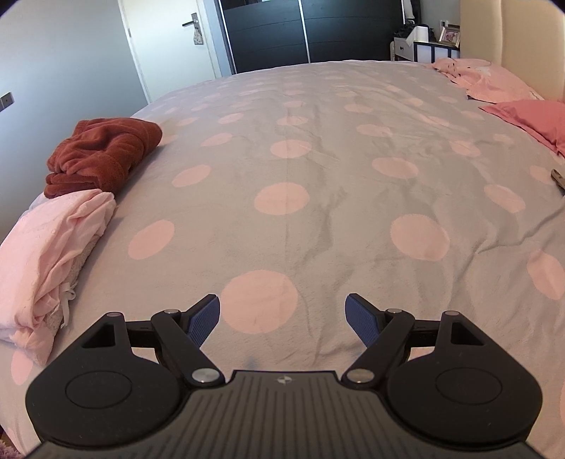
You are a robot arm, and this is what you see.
point [125, 291]/the bed near [317, 176] farther from lens ... the bed near [317, 176]
camera-to-point [296, 9] distance ... 1637mm
point [426, 188] observed depth ... 316mm
